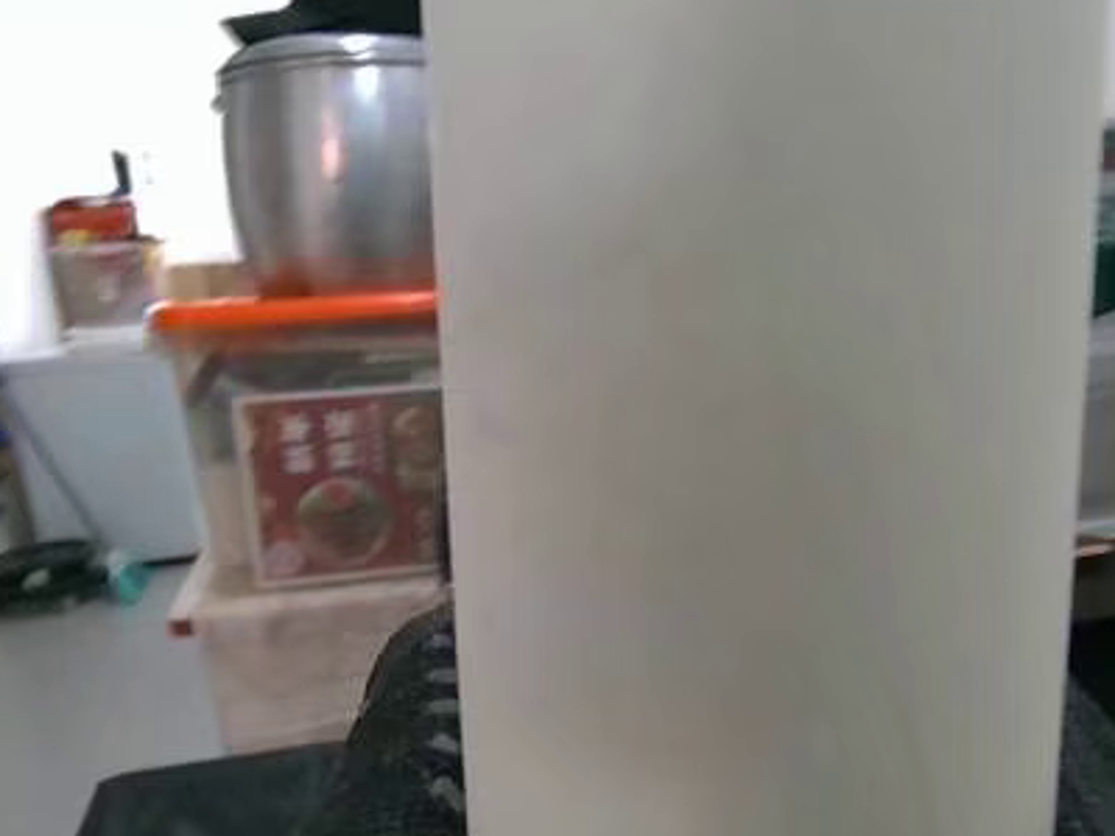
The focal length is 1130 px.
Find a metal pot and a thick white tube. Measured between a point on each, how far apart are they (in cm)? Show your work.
Metal pot: at (325, 110), depth ≈ 110.3 cm
Thick white tube: at (767, 146), depth ≈ 5.7 cm
Gap in the image plane ≈ 50.6 cm
Depth gap = 110.3 - 5.7 = 104.6 cm
Total distance = sqrt(gap in the image plane^2 + depth gap^2) = sqrt(50.6^2 + 104.6^2) = 116.2 cm
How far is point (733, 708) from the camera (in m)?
0.054
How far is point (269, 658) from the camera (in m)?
1.133
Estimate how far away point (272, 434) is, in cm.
111.9
